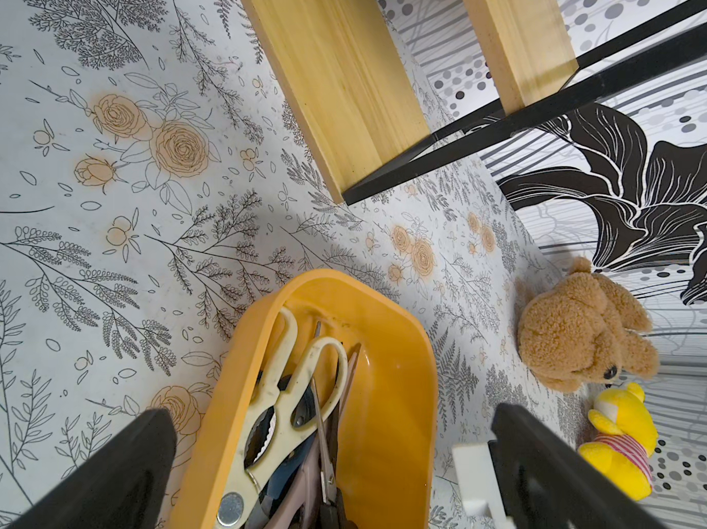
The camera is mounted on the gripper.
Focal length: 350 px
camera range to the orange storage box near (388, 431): 11.0 inches.
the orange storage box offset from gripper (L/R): 1.9 inches to the right.
